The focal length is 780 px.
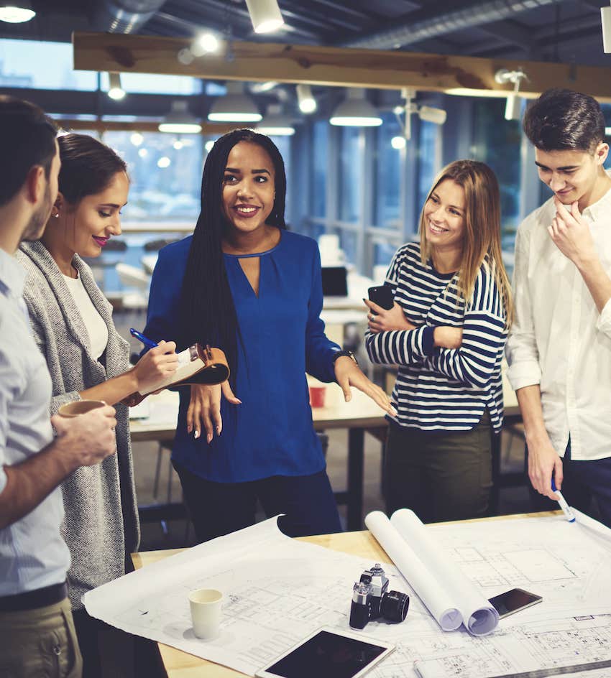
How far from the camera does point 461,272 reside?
233 centimetres

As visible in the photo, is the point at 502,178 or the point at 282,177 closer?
the point at 282,177

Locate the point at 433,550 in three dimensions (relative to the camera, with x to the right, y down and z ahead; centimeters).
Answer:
(29, 48, 176)

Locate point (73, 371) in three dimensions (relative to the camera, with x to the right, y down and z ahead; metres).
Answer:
(-0.54, 0.08, 1.81)

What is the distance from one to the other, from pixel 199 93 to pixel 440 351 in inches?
459

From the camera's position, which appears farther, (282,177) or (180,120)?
(180,120)

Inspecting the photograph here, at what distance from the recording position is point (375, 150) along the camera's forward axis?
11.2 meters

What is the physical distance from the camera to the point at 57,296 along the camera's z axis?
179 centimetres

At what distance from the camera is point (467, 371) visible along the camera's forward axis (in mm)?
2236

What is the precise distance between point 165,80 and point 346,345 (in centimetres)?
758

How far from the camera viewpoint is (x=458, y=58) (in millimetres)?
4660

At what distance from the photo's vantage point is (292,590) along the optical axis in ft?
5.58

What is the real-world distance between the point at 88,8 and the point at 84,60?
616cm

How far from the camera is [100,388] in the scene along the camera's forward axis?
1773mm

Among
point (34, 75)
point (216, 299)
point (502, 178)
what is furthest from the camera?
point (34, 75)

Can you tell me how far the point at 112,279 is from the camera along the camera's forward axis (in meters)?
13.6

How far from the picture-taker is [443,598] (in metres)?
1.57

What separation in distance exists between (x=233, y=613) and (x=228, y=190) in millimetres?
1054

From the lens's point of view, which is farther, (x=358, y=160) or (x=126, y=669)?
(x=358, y=160)

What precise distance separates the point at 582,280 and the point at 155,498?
3.18m

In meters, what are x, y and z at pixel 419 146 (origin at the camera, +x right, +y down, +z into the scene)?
(1.40, -2.38, 9.62)

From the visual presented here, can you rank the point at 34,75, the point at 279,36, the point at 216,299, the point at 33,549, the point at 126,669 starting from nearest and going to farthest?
1. the point at 33,549
2. the point at 216,299
3. the point at 126,669
4. the point at 279,36
5. the point at 34,75

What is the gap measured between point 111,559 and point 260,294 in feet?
2.49
